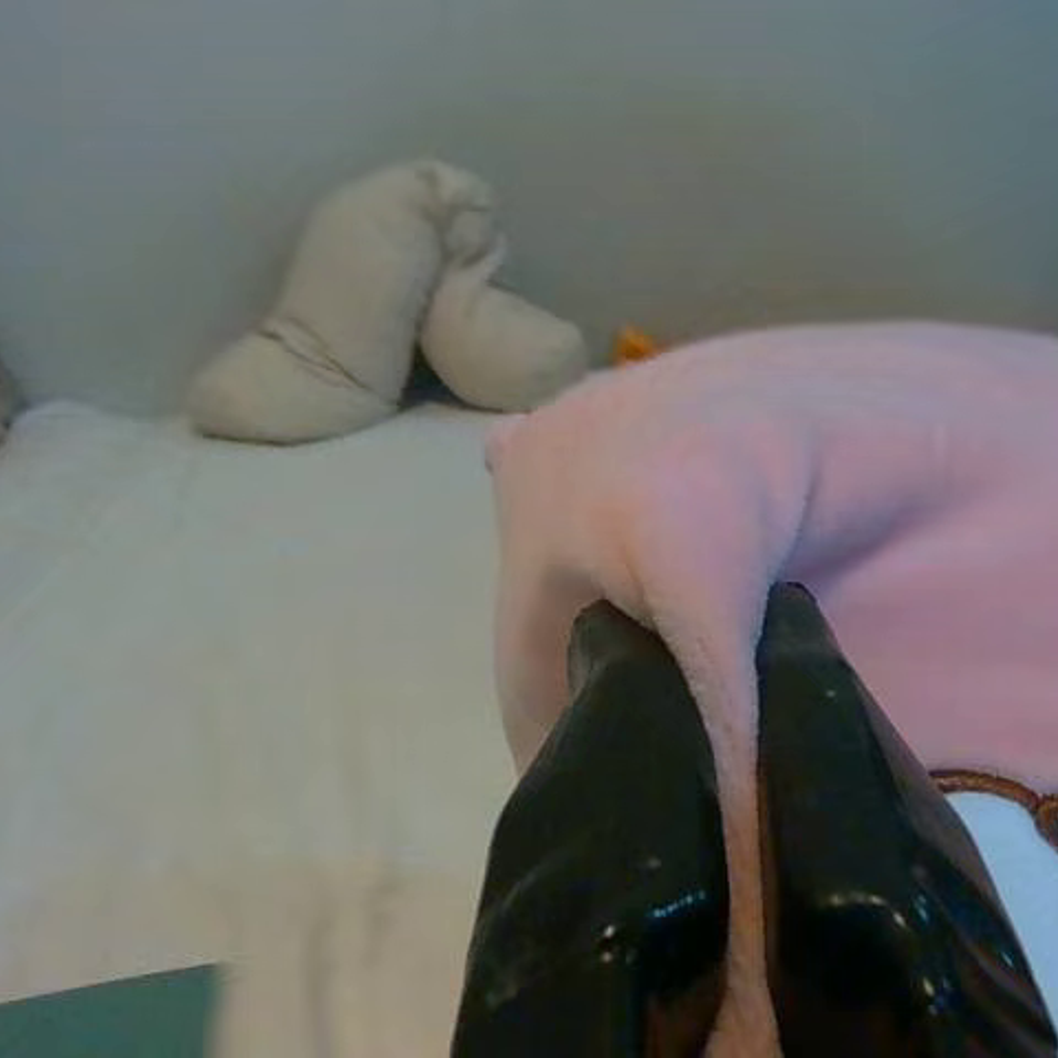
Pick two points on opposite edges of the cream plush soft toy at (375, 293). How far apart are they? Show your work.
Real span ≈ 25.9 cm
Edge pixels: (359, 182), (392, 411)
Span in the image = sqrt((392 - 359)^2 + (411 - 182)^2) = 231 px
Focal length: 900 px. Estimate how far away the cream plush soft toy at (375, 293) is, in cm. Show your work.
Distance from the camera = focal length * real span / span in the image = 900 * 25.9 / 231 = 100.9 cm
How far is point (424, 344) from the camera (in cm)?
105.3
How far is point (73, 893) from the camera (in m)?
0.432
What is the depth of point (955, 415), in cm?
12.9
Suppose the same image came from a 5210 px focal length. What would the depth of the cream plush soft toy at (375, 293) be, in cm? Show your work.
Distance from the camera = focal length * real span / span in the image = 5210 * 25.9 / 231 = 584.2 cm
